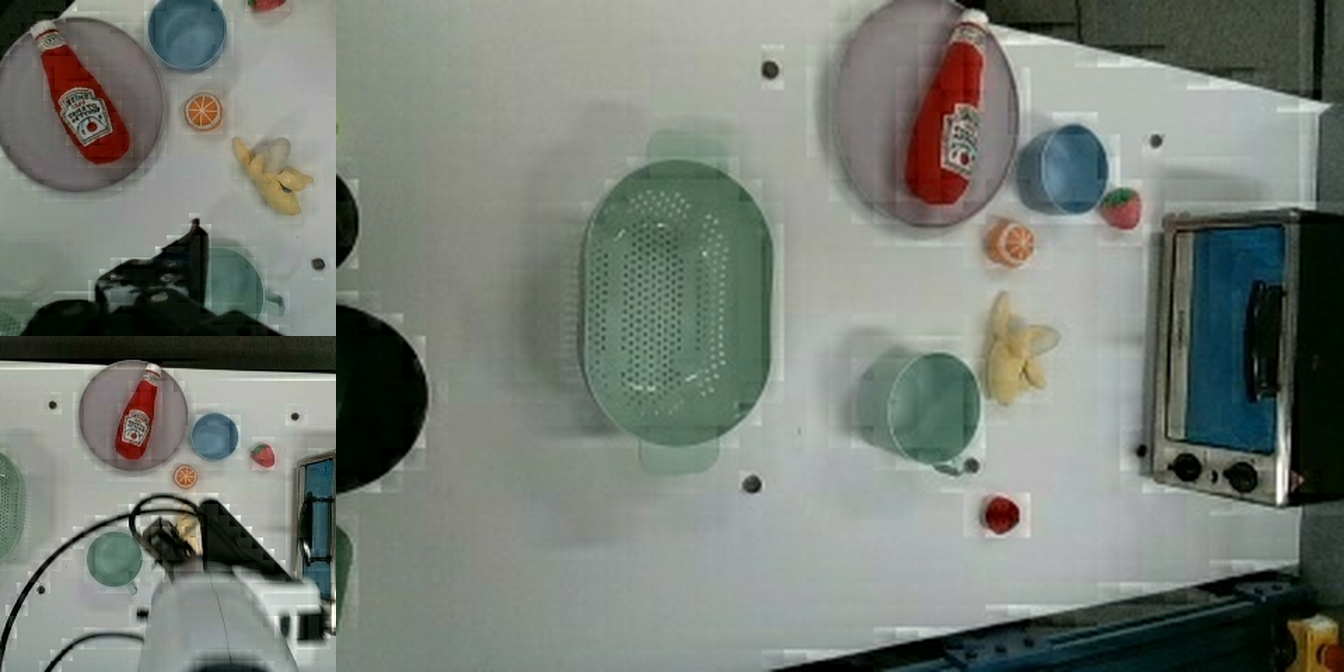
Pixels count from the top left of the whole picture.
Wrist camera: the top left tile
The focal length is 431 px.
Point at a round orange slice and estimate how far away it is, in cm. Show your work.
Position in the image: (203, 111)
Edge pixels: (203, 92), (203, 130)
Span in the image = 130 - 92 = 38 px
Real span ≈ 5.3 cm
Distance from the camera = focal length × real span / span in the image = 431 × 5.3 / 38 = 60.1 cm
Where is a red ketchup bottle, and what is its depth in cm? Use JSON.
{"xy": [83, 106], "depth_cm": 52.9}
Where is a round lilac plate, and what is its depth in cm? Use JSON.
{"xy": [25, 161], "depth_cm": 58.6}
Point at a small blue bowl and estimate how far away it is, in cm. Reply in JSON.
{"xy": [186, 32], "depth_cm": 60.1}
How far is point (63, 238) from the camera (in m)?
0.602
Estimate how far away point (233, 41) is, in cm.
61.2
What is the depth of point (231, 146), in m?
0.612
